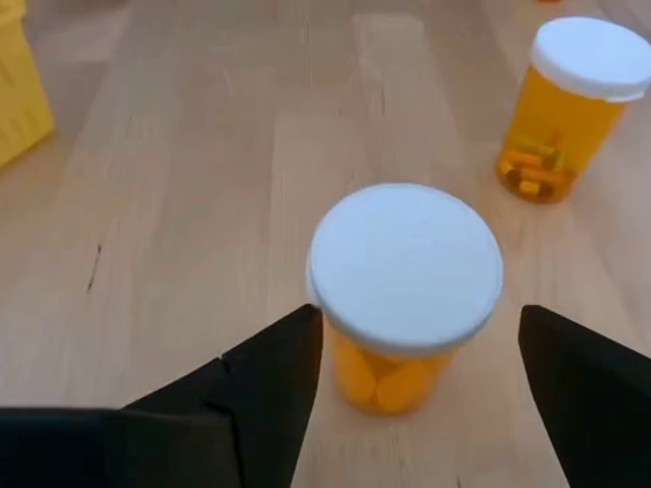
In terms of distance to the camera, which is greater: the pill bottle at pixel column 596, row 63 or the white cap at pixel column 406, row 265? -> That's the pill bottle.
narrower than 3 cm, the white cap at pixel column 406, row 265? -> no
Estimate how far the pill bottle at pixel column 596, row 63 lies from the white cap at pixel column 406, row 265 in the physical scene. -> About 11.7 cm, straight-line.
